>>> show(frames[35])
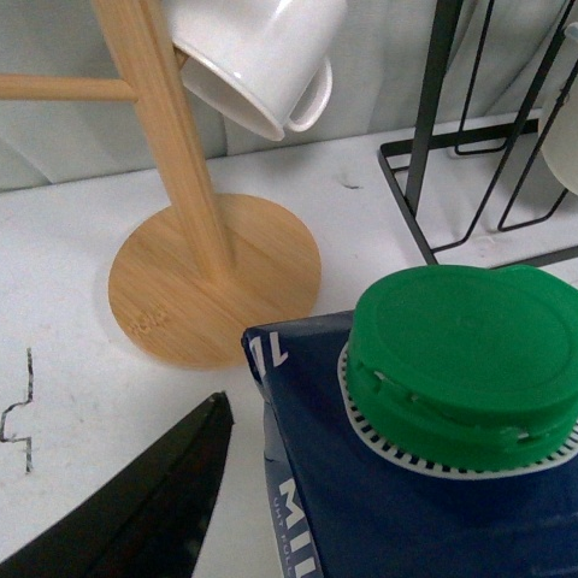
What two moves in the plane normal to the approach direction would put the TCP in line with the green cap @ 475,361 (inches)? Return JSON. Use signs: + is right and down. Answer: {"right_in": 0.2, "down_in": -1.3}
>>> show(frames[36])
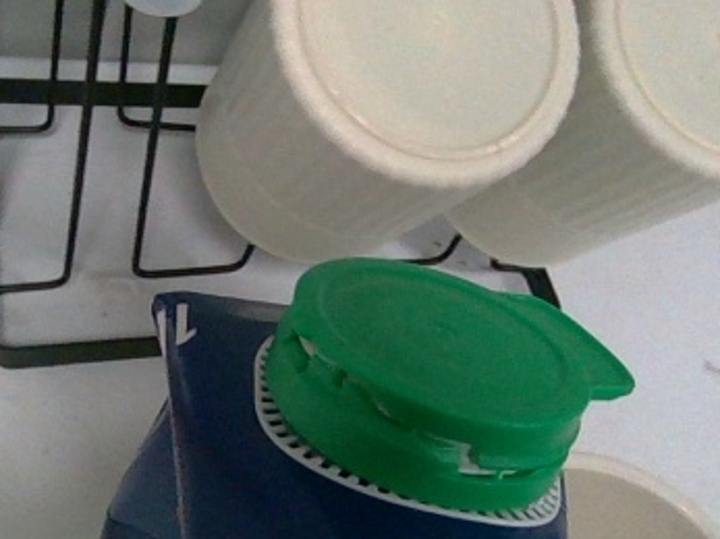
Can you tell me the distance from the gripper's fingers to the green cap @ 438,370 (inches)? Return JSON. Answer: {"value_in": 1.3}
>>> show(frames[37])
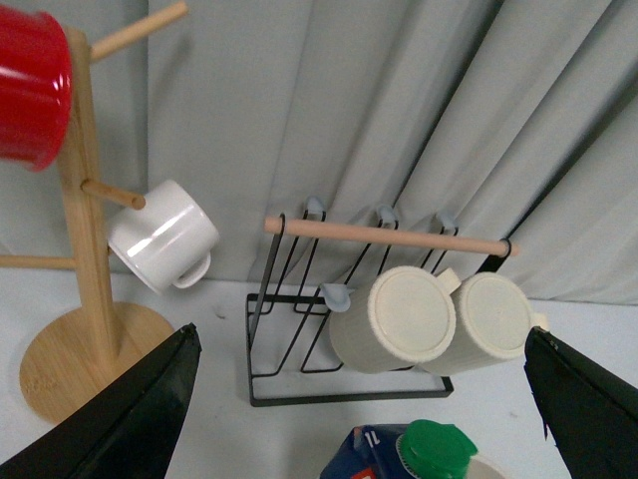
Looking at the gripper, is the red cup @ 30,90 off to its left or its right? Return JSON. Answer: {"value": "left"}
